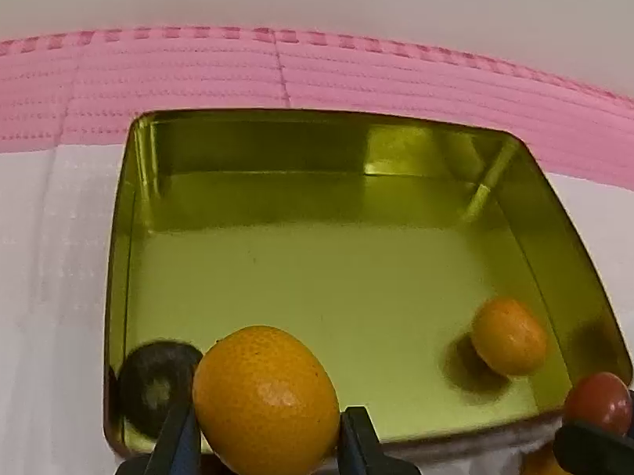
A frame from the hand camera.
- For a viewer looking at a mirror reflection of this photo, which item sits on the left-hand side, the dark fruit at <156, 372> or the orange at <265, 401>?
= the orange
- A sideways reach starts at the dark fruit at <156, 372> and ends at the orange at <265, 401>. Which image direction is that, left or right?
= right
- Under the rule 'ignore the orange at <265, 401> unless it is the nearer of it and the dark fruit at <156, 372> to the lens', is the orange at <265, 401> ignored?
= no
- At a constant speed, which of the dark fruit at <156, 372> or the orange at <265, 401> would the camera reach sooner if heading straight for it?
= the orange
